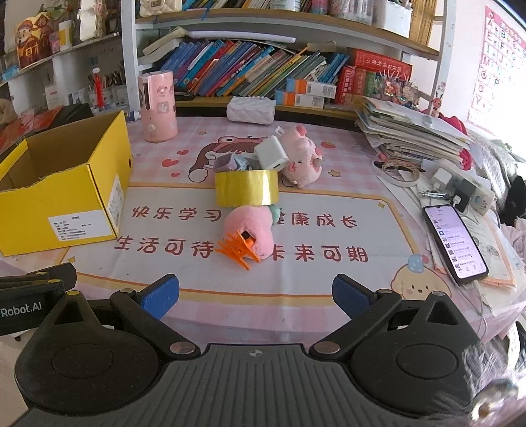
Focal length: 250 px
Between the pink cylinder near (156, 86) and the white charger near (271, 154), how far is it? Measure in metres. Answer in JSON.
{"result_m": 0.305}
Depth of the white charger near (271, 154) from the viewer? Measure in metres. Answer in JSON.
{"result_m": 0.375}
Between the pink plush toy near (304, 169) and the white quilted pouch near (249, 108), which is at greater depth? Answer in JSON.
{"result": "white quilted pouch"}
